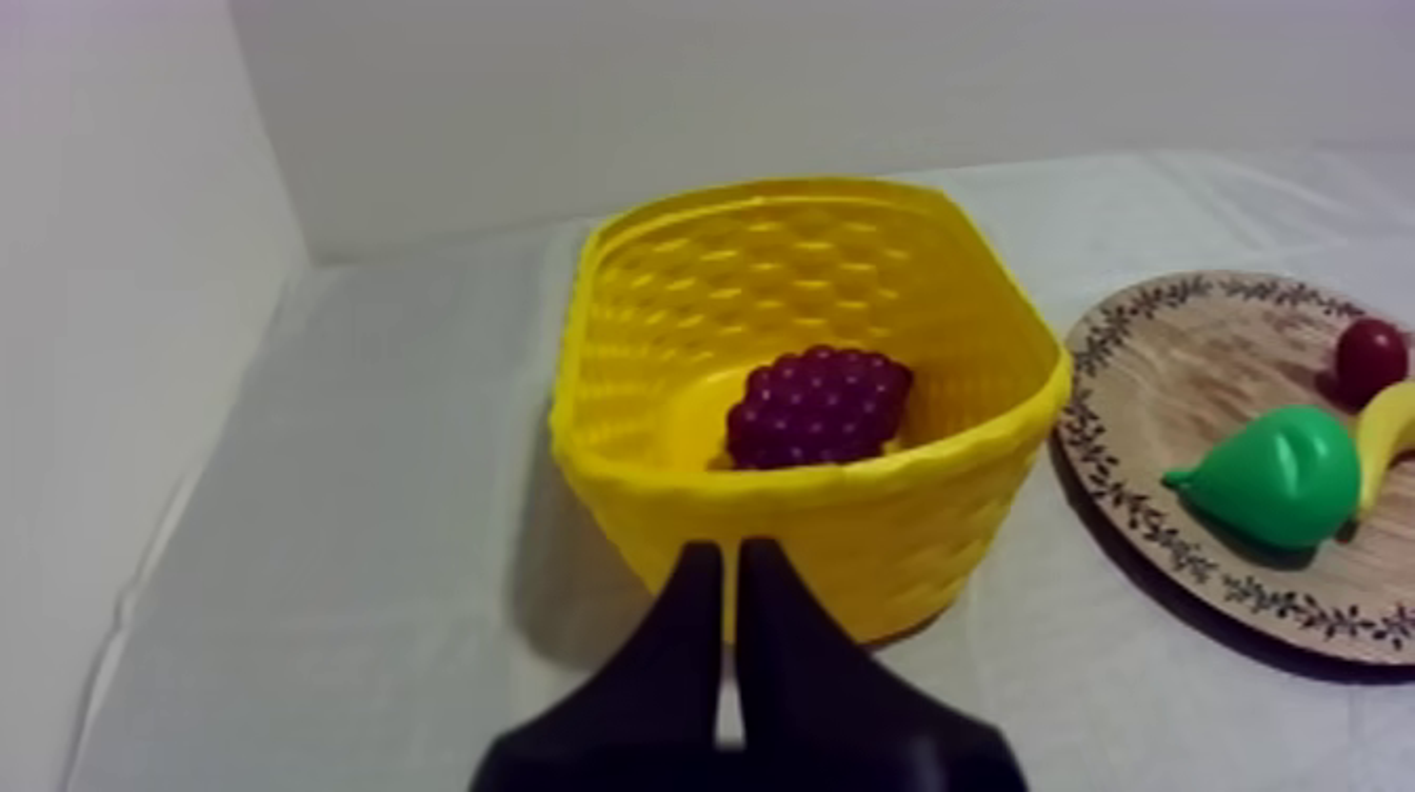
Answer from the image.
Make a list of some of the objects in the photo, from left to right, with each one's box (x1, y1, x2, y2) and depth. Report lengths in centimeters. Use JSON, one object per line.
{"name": "yellow plastic basket", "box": [550, 179, 1070, 642], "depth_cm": 45.0}
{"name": "red toy fruit", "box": [726, 345, 914, 470], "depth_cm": 37.7}
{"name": "round wooden plate", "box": [1057, 272, 1415, 666], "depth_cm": 43.3}
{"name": "green toy pear", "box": [1162, 407, 1360, 550], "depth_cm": 28.8}
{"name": "red toy fruit", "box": [1333, 318, 1409, 409], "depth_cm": 35.9}
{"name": "yellow toy banana", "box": [1354, 381, 1415, 518], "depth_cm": 31.6}

